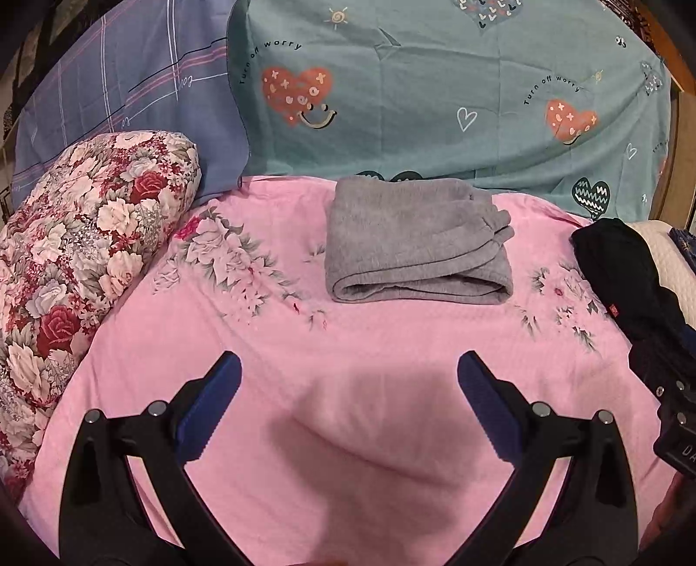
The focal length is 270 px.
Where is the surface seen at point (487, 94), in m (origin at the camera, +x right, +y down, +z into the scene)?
(0.275, -0.359, 0.381)

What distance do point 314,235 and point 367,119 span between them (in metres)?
0.265

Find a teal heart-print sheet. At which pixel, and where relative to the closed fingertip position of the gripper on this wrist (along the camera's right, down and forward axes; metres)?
(435,109), offset (0.169, -0.358, 0.293)

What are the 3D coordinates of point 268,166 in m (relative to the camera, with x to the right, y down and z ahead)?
(-0.186, -0.258, 0.572)

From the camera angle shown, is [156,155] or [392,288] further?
[156,155]

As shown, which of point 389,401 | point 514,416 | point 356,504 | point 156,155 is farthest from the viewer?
point 156,155

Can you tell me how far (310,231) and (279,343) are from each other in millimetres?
200

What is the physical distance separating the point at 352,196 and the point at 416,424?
0.953 ft

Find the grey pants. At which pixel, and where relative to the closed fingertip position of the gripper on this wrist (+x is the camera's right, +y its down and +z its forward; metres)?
[413, 244], offset (0.074, -0.071, 0.160)

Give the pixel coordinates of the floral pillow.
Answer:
[78, 244]

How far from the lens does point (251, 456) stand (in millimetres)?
174

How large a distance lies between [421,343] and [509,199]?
37.4cm

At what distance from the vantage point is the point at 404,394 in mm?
226

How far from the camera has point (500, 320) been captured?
0.296 meters

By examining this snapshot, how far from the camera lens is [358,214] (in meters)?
0.331

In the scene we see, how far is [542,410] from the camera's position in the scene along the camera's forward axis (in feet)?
0.199

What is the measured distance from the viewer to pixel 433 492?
0.151 meters

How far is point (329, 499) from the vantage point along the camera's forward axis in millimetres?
151

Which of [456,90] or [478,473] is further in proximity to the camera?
[456,90]

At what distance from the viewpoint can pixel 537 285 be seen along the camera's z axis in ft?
1.109
